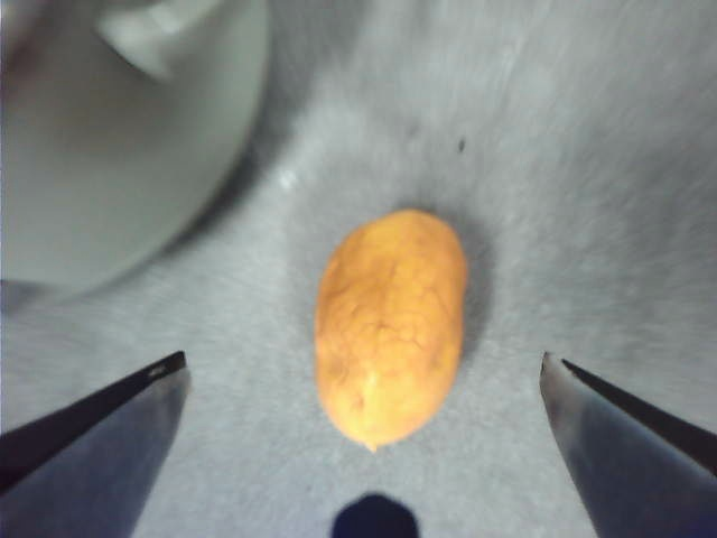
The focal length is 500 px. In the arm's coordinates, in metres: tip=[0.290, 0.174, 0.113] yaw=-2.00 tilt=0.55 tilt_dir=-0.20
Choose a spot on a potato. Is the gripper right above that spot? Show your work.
Potato: at (389, 323)
Spot straight below the gripper: (383, 362)
Offset right in the image ≈ 0.001 m
Offset up in the image ≈ 0.014 m
Image right, in the arm's axes = (cos(yaw), sin(yaw)) = (cos(-2.00), sin(-2.00)) = (-0.416, -0.909)
Image up, in the arm's axes = (-sin(yaw), cos(yaw)) = (0.909, -0.416)
Move = offset right × image right + offset up × image up = 0.001 × (-0.416, -0.909) + 0.014 × (0.909, -0.416) = (0.012, -0.007) m
Target = tip + move = (0.290, 0.174) + (0.012, -0.007) = (0.302, 0.167) m
Distance to move = √(0.012² + (-0.007)²) = 0.014 m
Lined up (within 0.02 m)? 0.014 < 0.02, so yes
